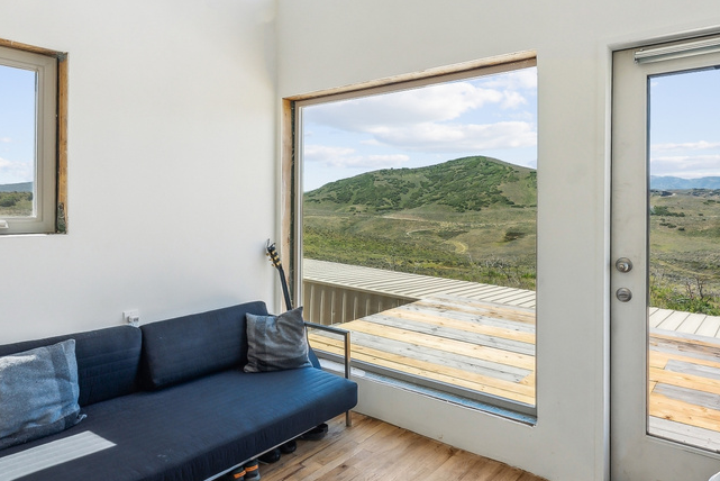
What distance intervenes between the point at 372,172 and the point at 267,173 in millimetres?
804

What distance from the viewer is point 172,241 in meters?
3.13

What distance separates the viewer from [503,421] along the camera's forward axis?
2669 mm

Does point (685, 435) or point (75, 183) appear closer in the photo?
point (685, 435)

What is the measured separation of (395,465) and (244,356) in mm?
1159

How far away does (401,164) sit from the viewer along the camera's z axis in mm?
3297

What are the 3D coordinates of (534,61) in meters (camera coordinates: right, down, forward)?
(0.93, -0.96, 2.63)

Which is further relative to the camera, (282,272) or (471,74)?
(282,272)

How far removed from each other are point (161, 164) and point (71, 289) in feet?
2.84

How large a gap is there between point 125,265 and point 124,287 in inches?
4.8

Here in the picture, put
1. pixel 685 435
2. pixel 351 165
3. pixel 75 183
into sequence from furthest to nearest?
pixel 351 165 → pixel 75 183 → pixel 685 435

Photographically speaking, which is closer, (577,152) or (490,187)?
(577,152)

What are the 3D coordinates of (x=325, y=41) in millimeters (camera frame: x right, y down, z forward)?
(-236, -1368, 3412)

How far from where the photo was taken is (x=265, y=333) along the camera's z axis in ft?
10.3

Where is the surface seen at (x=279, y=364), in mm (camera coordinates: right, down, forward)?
(-495, 765, 3090)

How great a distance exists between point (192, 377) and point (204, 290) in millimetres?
616

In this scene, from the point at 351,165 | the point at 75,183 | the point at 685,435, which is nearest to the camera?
the point at 685,435

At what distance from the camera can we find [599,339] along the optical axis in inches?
93.0

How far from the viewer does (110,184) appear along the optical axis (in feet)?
9.25

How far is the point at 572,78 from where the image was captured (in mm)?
2397

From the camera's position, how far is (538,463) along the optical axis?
256 cm

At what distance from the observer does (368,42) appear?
316 cm

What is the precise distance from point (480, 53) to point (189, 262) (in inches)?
85.1
